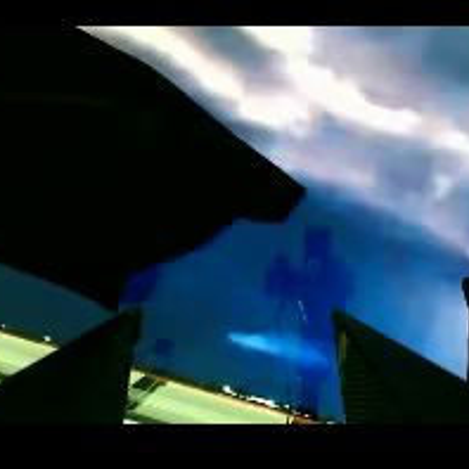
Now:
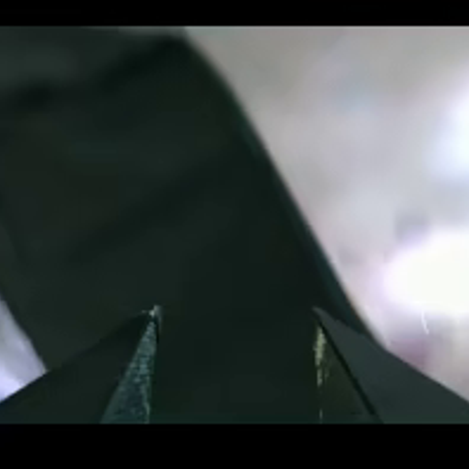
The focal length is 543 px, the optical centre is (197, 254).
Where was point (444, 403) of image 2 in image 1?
on the gripper
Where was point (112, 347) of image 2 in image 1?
on the gripper
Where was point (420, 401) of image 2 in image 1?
on the gripper
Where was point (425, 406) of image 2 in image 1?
on the gripper
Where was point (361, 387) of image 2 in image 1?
on the gripper
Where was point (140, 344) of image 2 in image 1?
on the gripper
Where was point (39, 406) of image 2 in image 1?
on the gripper
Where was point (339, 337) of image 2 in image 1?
on the gripper
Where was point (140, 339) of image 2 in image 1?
on the gripper
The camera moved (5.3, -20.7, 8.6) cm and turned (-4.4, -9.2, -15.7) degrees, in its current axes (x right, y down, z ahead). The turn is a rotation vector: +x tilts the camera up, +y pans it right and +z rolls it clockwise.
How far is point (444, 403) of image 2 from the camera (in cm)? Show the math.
Same point in image 1: it moves with the camera, so can't triangulate
Estimated depth ≈ 11.0 cm
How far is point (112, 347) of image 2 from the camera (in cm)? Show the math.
Same point in image 1: it moves with the camera, so can't triangulate
Estimated depth ≈ 14.0 cm
